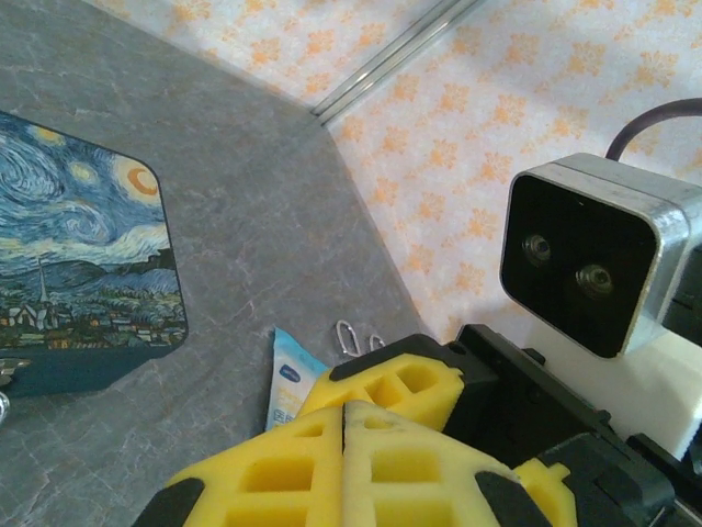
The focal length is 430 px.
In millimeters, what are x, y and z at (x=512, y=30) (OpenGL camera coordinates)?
(268, 375, -685)

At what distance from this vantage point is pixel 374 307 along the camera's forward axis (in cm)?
61.2

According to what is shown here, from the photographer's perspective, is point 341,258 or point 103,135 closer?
point 103,135

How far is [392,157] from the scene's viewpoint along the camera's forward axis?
79.4 cm

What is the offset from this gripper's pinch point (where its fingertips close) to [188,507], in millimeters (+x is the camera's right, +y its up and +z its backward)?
(-22, 3, 37)

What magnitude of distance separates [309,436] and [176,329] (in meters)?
0.184

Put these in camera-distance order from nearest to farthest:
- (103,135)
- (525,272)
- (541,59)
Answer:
(525,272) → (103,135) → (541,59)

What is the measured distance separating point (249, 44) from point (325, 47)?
0.136 m

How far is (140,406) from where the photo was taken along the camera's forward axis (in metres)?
0.278

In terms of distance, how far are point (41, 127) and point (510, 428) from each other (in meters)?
0.265

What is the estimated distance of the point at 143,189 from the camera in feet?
0.872

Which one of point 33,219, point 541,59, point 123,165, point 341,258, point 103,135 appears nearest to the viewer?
point 33,219

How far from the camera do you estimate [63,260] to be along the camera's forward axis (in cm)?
20.3

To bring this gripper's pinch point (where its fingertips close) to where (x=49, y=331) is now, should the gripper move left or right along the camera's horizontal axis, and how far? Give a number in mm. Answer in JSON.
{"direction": "left", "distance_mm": 129}

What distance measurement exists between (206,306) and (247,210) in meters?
0.150

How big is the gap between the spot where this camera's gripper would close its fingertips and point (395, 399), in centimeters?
3.2

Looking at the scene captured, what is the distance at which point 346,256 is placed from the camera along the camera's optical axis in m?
0.619

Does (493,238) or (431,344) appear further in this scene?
(493,238)

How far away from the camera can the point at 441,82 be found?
29.26 inches

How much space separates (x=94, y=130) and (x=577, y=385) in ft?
1.277

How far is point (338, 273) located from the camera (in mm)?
575

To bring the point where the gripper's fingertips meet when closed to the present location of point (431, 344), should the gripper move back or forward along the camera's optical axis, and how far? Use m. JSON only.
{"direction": "forward", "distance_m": 0.048}

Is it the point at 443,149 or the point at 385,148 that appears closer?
the point at 443,149

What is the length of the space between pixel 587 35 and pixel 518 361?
692 mm

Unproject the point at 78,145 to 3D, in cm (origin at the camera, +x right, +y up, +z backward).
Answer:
(-15.1, 6.7, -24.2)

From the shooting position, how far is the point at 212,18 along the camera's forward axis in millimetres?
555

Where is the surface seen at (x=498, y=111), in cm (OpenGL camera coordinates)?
(25.0, 25.0, -70.1)
